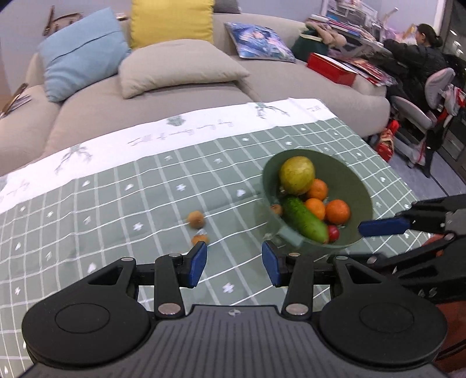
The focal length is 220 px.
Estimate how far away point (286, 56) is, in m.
0.980
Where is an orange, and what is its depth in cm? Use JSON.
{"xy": [337, 210], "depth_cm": 34.5}
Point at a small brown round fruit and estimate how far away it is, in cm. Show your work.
Position in the image: (196, 221)
Edge pixels: (191, 212), (201, 227)
Size in the image = √((201 − 191)² + (227 − 212)²) = 18 px
True size ≈ 2.9 cm
Depth = focal length × true size / size in the image = 220 × 2.9 / 18 = 35.4 cm
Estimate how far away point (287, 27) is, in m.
1.123
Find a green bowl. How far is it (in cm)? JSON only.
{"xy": [345, 185], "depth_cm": 36.8}
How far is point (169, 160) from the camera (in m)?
0.443
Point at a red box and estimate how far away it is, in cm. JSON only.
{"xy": [322, 64], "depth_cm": 93.1}
